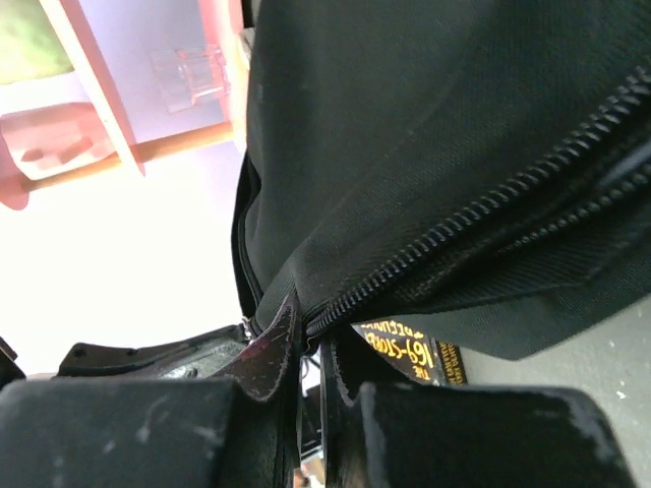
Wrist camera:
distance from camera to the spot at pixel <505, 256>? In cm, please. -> The depth is 11.4 cm.
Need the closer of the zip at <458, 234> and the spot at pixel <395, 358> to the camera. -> Closer: the zip at <458, 234>
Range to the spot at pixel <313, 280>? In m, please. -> The depth is 0.143 m.
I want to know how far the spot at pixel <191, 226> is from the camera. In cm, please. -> The spot at pixel <191, 226> sits about 75.6 cm away.
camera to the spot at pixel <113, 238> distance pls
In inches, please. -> The camera is 28.2 in from the spot at pixel <113, 238>.
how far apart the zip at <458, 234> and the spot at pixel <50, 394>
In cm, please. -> That's roughly 10.1 cm.
